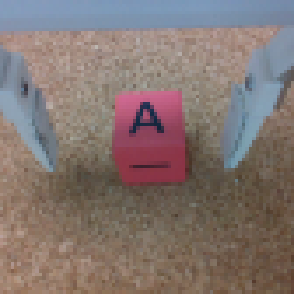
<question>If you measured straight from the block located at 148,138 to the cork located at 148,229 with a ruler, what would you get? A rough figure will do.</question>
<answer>47 mm</answer>
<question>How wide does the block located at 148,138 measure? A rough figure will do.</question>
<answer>32 mm</answer>
